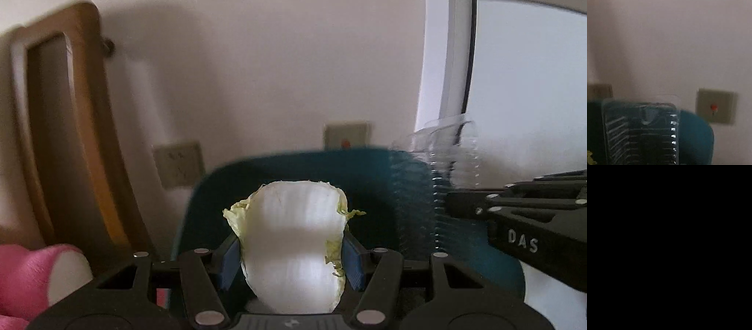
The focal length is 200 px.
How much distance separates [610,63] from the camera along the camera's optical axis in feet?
1.55

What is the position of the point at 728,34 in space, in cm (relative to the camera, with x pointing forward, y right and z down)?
(39.2, 11.7, -10.0)

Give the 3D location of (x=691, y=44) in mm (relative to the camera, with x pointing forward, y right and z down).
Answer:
(417, 44, -80)

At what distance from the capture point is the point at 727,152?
19.08 inches

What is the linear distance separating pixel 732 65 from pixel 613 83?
28.1 centimetres

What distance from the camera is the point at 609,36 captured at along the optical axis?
1.470ft

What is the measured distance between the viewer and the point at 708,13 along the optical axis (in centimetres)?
38.7

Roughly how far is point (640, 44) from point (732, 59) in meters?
0.20

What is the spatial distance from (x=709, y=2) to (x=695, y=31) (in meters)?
0.07

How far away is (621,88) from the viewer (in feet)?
1.60

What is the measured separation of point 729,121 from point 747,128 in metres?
0.05

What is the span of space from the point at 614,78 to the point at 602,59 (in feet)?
0.19

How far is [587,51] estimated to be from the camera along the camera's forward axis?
473 millimetres

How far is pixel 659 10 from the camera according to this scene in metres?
0.41

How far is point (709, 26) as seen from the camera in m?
0.40

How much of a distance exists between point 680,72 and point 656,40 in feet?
0.28

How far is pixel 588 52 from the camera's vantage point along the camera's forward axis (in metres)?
0.47

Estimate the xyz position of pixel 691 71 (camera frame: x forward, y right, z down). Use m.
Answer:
(0.437, 0.047, -0.024)
